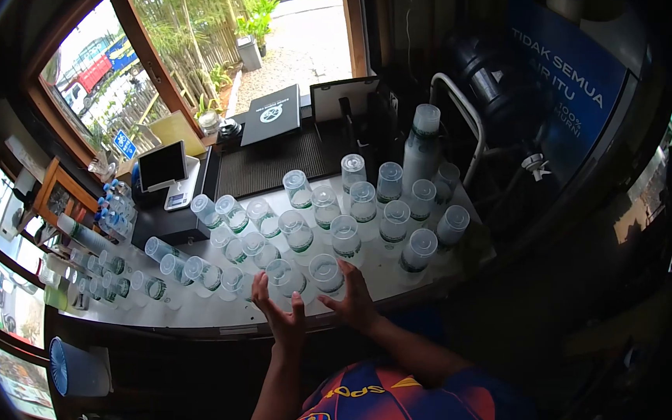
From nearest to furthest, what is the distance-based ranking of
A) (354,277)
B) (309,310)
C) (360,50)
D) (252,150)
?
(354,277) < (309,310) < (360,50) < (252,150)

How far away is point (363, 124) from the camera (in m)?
0.79

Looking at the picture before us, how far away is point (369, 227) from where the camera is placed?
644mm

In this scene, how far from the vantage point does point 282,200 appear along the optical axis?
0.70m

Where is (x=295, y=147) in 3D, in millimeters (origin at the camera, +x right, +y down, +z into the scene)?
(-147, -228, 846)

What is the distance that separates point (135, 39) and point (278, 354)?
1.07m

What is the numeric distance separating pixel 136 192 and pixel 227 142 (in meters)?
0.44

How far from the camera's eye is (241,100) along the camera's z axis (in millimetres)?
3106

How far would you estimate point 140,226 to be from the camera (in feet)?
2.25

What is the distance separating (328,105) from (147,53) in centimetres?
70.9

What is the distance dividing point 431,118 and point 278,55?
456.5 centimetres

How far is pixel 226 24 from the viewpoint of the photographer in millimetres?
3014

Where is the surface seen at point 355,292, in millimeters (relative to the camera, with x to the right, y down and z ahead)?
(43, 174, 484)

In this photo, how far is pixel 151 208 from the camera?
2.390 ft

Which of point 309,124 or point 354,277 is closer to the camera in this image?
point 354,277

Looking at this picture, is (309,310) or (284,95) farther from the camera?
(284,95)

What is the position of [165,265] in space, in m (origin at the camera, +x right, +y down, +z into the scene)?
(-0.424, 0.146, 0.480)

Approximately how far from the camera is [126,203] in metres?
0.66

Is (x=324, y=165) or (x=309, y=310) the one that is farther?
(x=324, y=165)

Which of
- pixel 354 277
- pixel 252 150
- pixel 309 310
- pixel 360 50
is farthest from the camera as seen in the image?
pixel 252 150

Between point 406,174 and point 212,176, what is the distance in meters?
0.68

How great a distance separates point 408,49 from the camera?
64.0 centimetres

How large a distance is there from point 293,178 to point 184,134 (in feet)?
1.64
